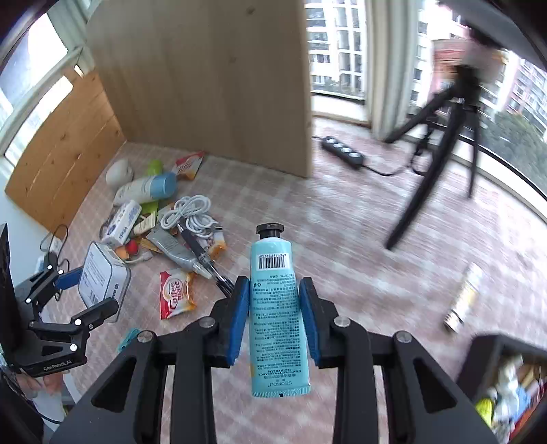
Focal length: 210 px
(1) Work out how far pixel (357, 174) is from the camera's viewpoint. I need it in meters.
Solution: Roughly 0.246 m
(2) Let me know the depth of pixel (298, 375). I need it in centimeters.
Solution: Roughly 8.7 cm
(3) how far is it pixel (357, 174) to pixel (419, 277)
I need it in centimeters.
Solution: Roughly 14.6 cm
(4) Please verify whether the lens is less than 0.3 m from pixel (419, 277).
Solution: Yes
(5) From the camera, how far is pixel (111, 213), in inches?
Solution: Roughly 11.9 in
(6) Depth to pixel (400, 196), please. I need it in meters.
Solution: Roughly 0.219 m
